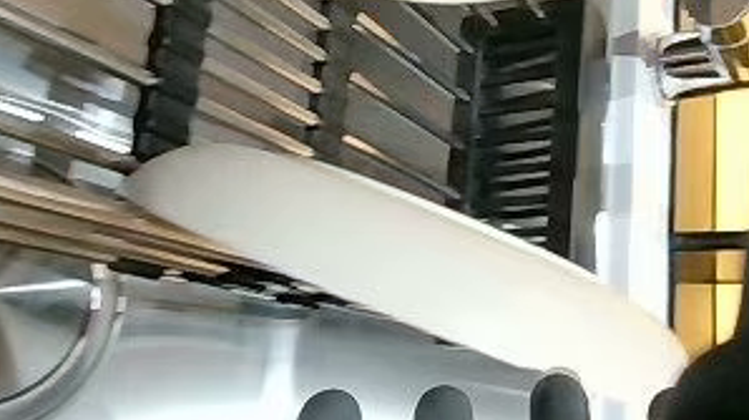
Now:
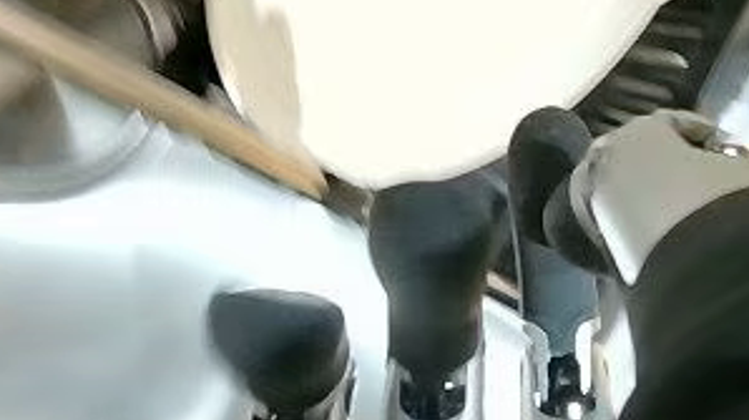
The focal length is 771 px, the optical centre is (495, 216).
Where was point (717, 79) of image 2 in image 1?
[586, 87]
